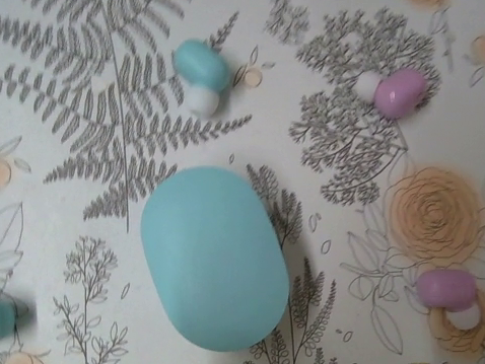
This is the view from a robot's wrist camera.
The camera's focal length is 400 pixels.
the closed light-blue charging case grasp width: 4.1cm
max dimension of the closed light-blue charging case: 5.9cm
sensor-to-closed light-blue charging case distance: 12.3cm
